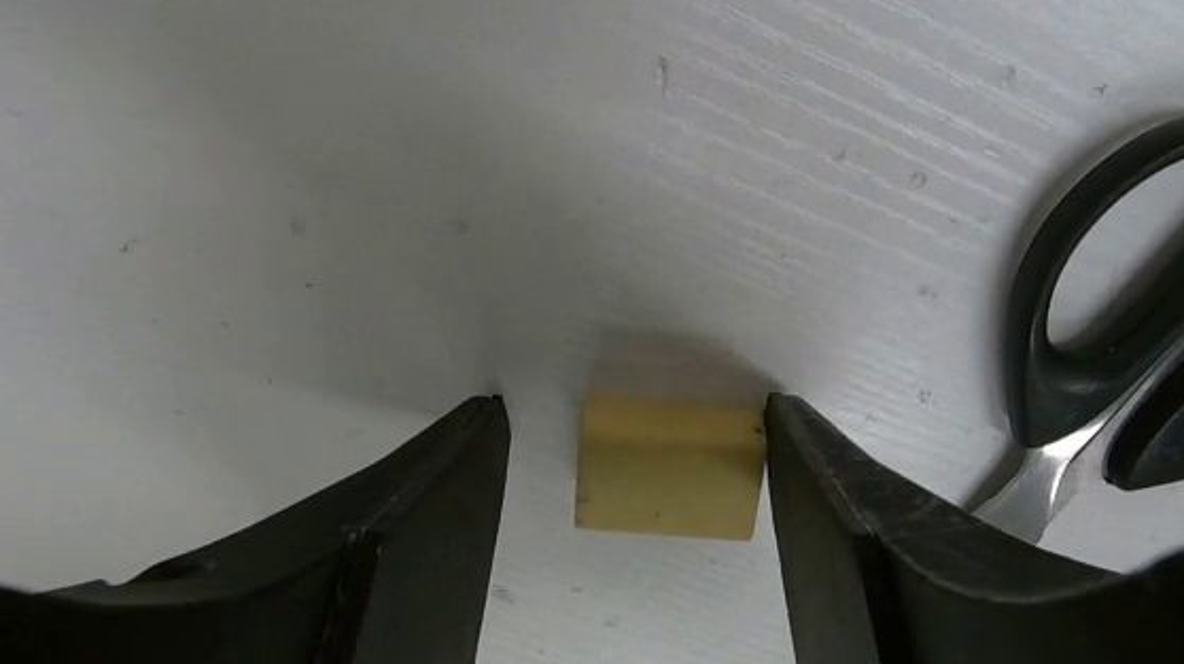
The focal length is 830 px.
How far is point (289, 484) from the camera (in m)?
0.155
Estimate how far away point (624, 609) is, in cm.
17.0
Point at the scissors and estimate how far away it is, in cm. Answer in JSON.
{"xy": [1121, 393], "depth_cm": 13.9}
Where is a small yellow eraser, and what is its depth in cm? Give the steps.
Location: (665, 467)
Opposite edges: (577, 462), (761, 475)
Span in the image = √((761 - 577)² + (475 - 462)²) = 184 px
Actual span ≈ 3.1 cm
Depth = focal length · actual span / span in the image = 830 · 3.1 / 184 = 14.0 cm
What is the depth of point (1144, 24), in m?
0.119
